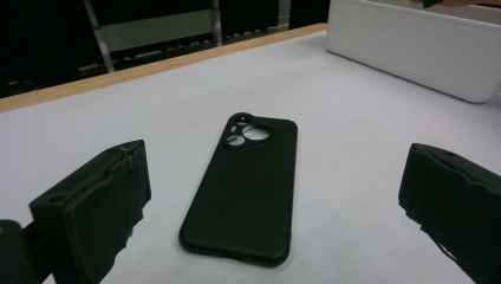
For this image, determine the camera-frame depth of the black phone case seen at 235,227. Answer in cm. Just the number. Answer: 18.1
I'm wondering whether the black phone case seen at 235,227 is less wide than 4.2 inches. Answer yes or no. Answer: yes
